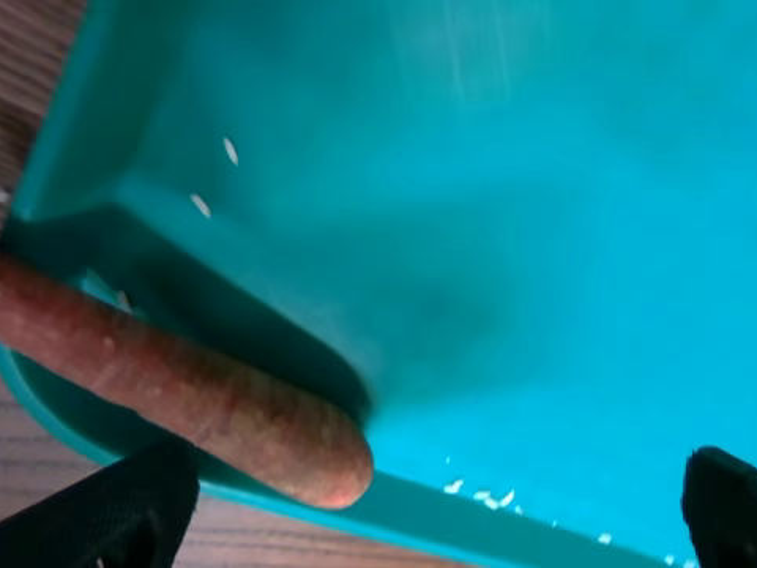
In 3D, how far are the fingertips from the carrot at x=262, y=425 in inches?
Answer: Approximately 2.1 in.
